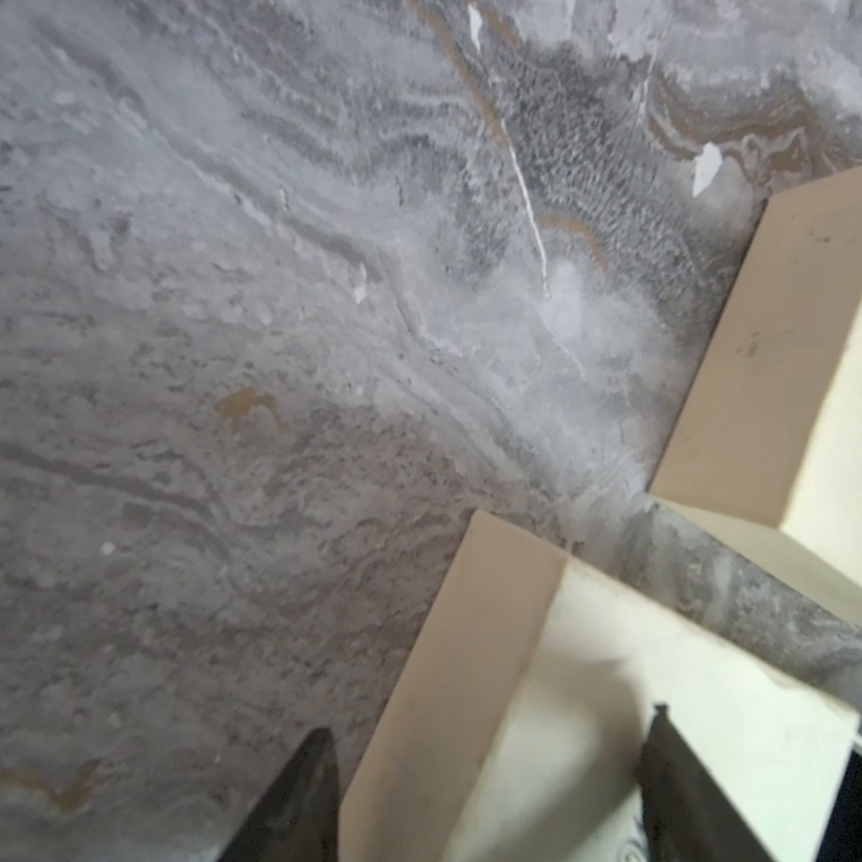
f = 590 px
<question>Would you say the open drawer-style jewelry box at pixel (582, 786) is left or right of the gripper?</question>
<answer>I'd say right.</answer>
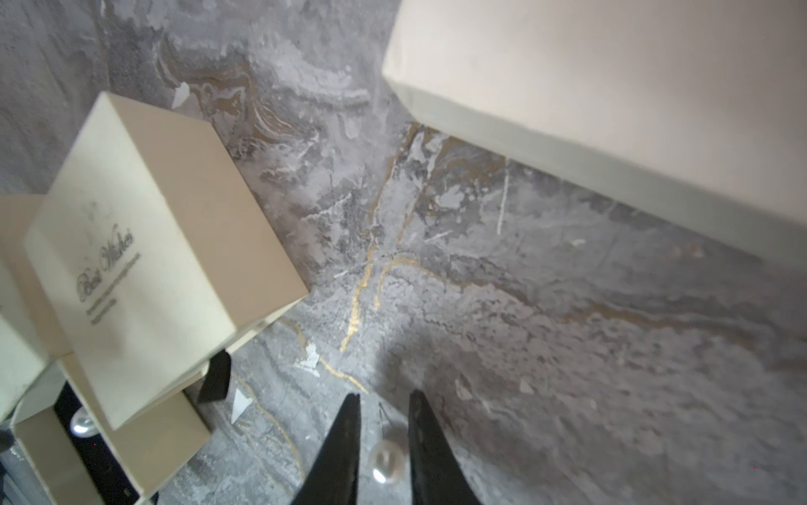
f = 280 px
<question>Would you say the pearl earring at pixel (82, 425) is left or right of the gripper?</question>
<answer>I'd say left.</answer>
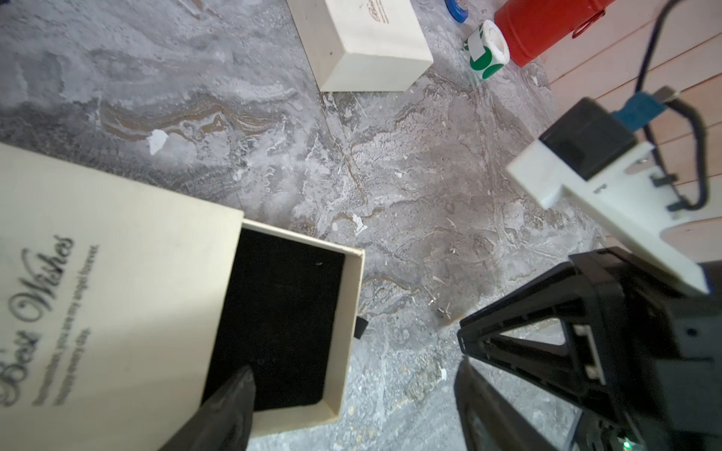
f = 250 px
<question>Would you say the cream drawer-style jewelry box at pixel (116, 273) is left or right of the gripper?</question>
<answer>I'd say left.</answer>
